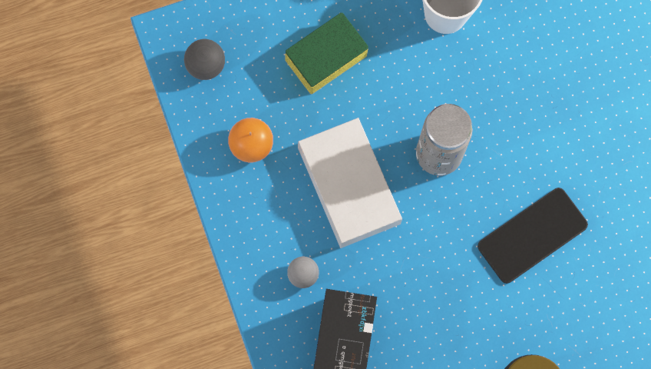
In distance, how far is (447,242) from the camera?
258.0cm

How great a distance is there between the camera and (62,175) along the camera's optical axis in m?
3.547

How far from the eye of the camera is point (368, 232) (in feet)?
8.348

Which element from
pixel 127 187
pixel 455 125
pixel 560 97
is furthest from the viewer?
pixel 127 187

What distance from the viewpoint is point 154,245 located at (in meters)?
3.520

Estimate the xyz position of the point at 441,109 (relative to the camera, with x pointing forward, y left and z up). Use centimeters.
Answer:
(247.2, -15.2, 9.8)

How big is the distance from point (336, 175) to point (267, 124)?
12.9 cm

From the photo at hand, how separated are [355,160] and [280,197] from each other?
0.116 metres

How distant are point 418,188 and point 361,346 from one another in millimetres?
257

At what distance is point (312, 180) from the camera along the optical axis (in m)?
2.580

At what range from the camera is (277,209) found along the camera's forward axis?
2584 mm

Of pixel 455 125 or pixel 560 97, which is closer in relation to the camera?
pixel 455 125

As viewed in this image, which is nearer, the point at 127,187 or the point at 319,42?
the point at 319,42

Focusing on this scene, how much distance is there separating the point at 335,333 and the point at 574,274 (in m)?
0.352

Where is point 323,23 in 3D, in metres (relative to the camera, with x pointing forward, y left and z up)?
(2.650, 0.003, 0.226)

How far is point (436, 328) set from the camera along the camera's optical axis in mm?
2552

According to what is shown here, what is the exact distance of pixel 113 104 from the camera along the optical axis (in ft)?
11.755
